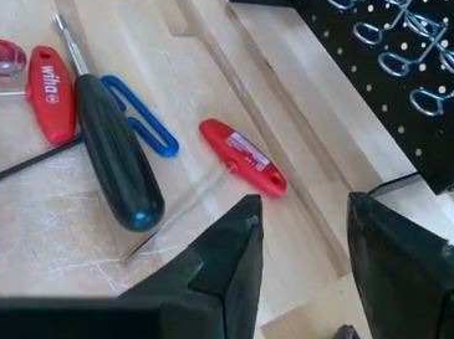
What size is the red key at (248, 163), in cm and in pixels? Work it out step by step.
Actual size ≈ 7.9 cm
Edge pixels: (203, 121), (283, 195)
Apparent size = √((283 - 203)² + (195 - 121)²) = 109 px
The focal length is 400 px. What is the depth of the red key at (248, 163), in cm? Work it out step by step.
Depth = focal length × actual size / apparent size = 400 × 7.9 / 109 = 29.0 cm
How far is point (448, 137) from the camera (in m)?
0.321
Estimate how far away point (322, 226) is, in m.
0.293
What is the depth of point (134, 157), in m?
0.224
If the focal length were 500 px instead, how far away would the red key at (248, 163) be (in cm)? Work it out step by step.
Depth = focal length × actual size / apparent size = 500 × 7.9 / 109 = 36.2 cm
